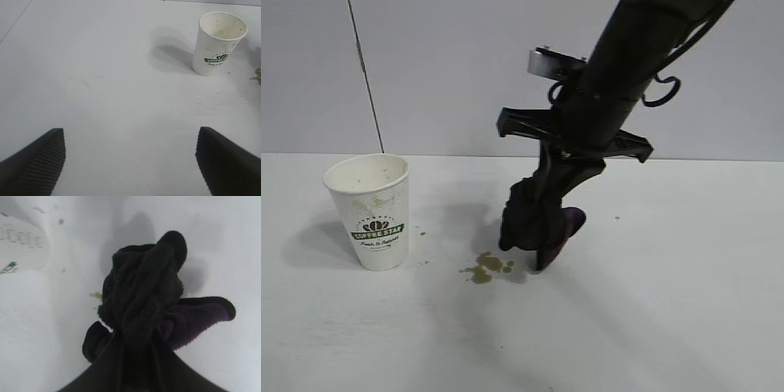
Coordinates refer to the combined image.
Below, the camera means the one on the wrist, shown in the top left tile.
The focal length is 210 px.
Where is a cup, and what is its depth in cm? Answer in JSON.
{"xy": [217, 43], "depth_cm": 38.6}
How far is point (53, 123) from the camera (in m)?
0.40
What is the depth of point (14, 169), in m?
0.08
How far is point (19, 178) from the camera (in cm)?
7.6
